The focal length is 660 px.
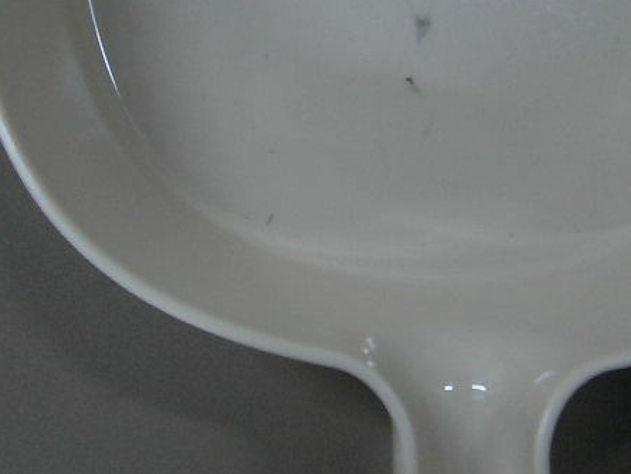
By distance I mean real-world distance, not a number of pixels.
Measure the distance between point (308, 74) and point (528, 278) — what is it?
0.268 feet

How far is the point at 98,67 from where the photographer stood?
183 millimetres

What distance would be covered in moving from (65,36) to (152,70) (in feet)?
0.078

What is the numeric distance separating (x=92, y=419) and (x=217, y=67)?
0.346ft

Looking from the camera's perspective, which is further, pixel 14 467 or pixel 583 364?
pixel 14 467

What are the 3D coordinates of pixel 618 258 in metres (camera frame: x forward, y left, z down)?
(0.175, -0.082, 0.006)

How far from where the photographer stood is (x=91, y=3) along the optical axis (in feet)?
0.604

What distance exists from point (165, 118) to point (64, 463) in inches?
4.02

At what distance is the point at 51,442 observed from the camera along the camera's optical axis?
0.629 ft

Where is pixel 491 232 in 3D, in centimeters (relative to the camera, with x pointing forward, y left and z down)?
(18.1, -4.9, -0.1)

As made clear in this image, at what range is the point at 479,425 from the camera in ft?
0.502

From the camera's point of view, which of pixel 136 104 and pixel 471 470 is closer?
pixel 471 470

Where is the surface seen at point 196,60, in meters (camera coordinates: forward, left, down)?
(0.183, 0.033, -0.049)

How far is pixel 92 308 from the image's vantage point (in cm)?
19.1

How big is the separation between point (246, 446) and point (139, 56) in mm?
113

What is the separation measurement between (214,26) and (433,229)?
0.269ft

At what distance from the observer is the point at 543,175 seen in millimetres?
181

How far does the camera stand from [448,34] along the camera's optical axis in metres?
0.180

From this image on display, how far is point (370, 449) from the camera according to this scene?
19.0 centimetres

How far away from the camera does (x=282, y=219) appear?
183 millimetres
